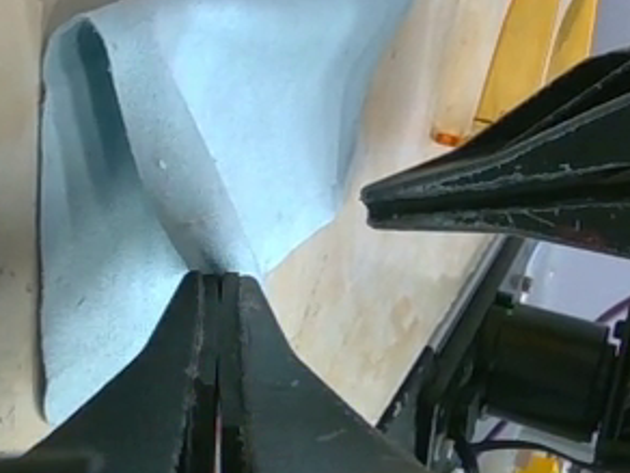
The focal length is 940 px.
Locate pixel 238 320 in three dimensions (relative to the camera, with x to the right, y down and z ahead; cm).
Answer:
(-1.0, 1.1, 12.1)

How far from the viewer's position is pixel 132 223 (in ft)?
0.523

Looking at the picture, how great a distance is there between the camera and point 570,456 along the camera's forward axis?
49.5 centimetres

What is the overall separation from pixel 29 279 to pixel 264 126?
0.072 meters

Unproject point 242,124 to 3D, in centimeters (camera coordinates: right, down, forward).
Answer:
(-1.5, -2.2, 18.4)

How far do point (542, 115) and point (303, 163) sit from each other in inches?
2.96

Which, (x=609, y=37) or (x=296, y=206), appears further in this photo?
(x=609, y=37)

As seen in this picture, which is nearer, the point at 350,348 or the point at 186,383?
the point at 186,383

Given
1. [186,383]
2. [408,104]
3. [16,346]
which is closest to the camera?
[186,383]

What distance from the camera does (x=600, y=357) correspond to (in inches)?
19.01

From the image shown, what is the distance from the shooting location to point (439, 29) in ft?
1.051

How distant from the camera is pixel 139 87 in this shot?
0.461 ft

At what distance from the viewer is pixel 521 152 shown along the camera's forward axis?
226 millimetres

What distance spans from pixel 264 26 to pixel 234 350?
0.087m

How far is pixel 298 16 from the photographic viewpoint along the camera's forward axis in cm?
19.0

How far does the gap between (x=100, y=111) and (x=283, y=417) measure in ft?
0.231

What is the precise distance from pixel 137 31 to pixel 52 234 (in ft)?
0.109

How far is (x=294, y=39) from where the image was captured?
0.193 m

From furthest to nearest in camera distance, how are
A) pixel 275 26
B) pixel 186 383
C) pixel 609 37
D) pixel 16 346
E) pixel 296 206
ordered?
pixel 609 37 → pixel 296 206 → pixel 275 26 → pixel 16 346 → pixel 186 383

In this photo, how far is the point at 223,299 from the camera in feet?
0.428

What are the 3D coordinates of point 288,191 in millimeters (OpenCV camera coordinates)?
(-7, -11, 217)

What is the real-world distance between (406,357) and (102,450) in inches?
12.70

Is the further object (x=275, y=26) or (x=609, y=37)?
(x=609, y=37)
